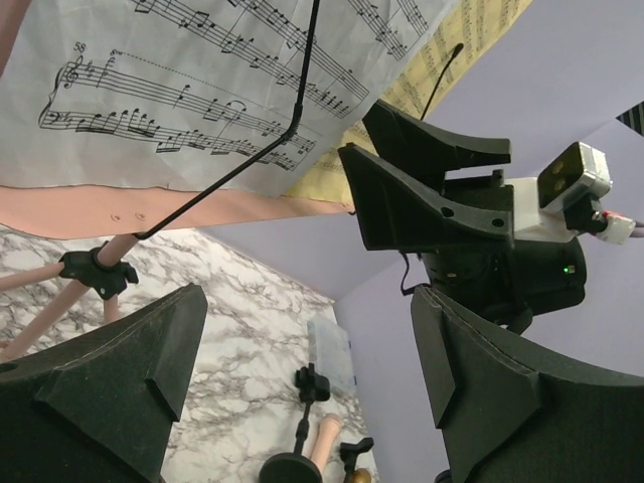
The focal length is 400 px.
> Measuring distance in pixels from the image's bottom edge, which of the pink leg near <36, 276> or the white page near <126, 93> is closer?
the pink leg
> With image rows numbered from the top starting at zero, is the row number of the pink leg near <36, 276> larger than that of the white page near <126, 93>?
yes
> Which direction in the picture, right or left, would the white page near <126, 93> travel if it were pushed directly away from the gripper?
left
